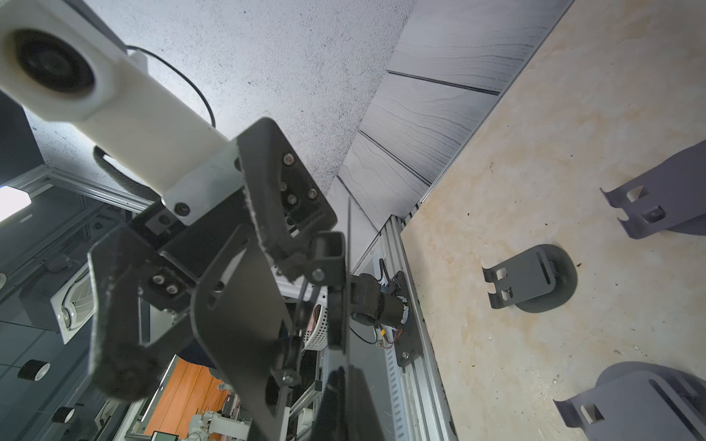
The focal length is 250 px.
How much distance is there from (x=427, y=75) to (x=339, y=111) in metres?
0.199

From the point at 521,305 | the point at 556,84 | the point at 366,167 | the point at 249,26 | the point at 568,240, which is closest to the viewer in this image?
the point at 568,240

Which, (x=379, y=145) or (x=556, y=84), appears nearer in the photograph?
(x=556, y=84)

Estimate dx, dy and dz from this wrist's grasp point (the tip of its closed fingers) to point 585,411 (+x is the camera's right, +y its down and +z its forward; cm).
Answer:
(22.0, 10.2, 13.3)

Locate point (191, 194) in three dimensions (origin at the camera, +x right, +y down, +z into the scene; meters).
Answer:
(-0.079, -0.019, 0.124)

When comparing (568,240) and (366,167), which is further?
(366,167)

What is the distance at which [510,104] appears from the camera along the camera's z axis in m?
0.456

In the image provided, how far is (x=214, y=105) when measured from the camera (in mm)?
555

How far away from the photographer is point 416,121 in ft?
1.880

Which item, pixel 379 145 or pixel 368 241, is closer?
pixel 379 145

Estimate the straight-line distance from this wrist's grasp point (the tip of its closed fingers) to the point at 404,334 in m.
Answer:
0.448

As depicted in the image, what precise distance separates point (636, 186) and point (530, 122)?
0.201 m

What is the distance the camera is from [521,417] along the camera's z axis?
0.940 ft

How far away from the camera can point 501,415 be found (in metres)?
0.306

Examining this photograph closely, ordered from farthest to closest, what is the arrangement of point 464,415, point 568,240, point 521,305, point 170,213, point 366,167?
1. point 366,167
2. point 464,415
3. point 521,305
4. point 568,240
5. point 170,213

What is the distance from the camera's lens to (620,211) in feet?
0.867

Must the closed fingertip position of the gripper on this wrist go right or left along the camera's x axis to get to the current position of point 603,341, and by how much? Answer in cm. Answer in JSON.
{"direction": "right", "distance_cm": 25.3}

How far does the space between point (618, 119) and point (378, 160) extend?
1.375ft

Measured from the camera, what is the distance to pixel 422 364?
1.468 feet

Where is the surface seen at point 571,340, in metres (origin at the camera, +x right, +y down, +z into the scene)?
(0.243, 0.107, 0.267)

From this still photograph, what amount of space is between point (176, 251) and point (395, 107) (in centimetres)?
54.2

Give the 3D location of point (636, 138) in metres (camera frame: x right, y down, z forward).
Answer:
(0.318, -0.099, 0.272)

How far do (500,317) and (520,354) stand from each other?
0.049m

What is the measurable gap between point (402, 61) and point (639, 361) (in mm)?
541

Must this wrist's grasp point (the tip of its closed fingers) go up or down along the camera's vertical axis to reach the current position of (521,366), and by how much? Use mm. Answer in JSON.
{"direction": "down", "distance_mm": 100}

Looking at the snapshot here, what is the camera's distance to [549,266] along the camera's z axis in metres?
0.293

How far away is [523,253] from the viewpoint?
326 millimetres
